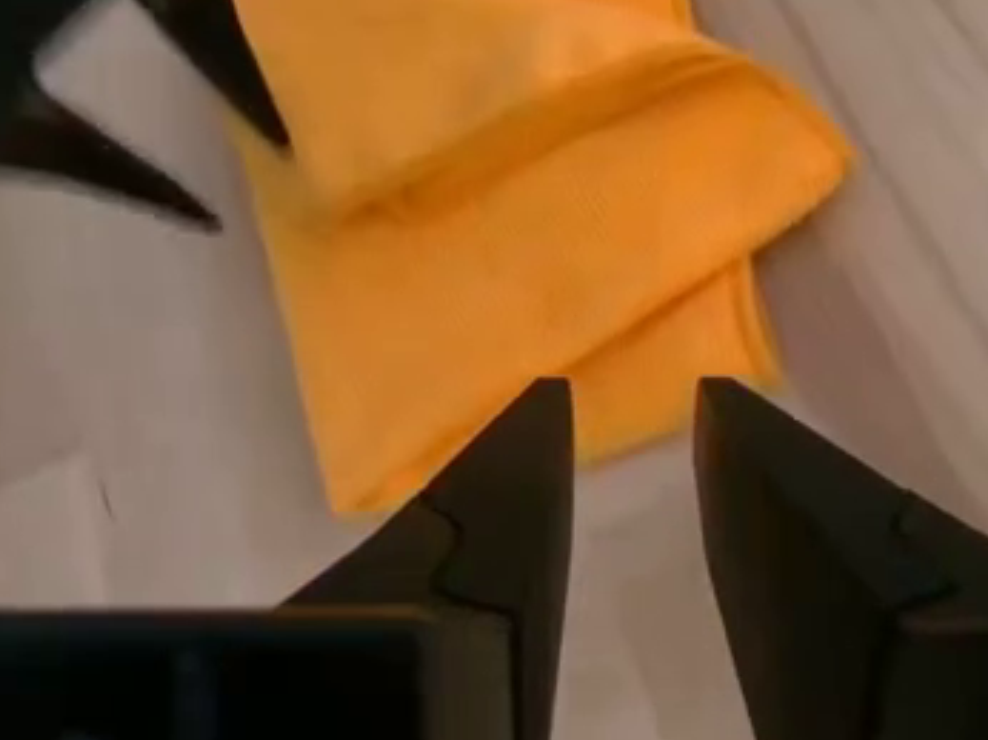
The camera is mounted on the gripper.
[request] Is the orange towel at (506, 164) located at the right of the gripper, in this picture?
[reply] no
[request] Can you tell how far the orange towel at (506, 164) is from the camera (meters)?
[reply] Around 0.269 meters.
